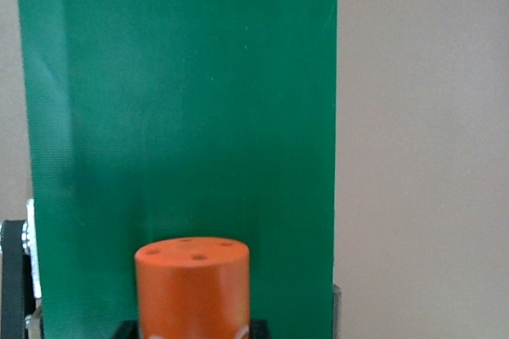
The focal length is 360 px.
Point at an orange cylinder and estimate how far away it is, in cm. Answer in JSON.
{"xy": [192, 328], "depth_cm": 12.1}
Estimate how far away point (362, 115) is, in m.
0.265
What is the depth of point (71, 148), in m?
0.161
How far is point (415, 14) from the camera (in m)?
0.264
